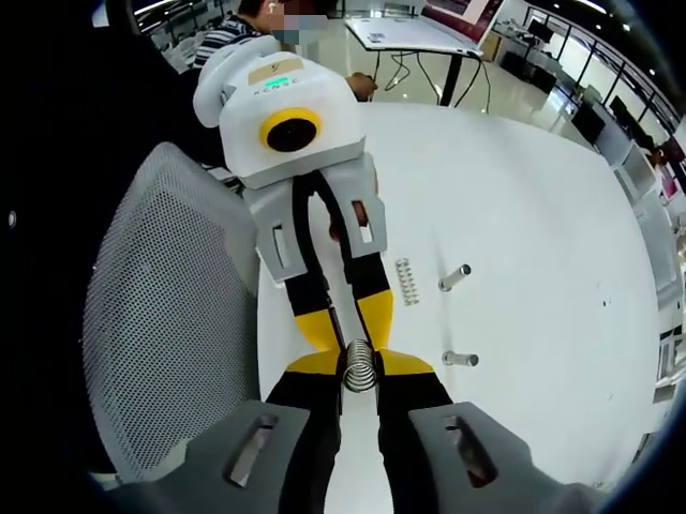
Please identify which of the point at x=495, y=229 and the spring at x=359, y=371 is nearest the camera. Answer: It looks like the spring at x=359, y=371 is nearer.
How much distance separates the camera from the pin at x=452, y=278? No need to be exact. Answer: It's 0.22 meters away.
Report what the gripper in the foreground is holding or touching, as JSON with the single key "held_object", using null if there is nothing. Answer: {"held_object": "metal coil spring"}
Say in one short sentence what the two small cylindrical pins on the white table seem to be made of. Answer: They seem to be made of shiny metal.
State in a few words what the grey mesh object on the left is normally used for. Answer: Sitting on
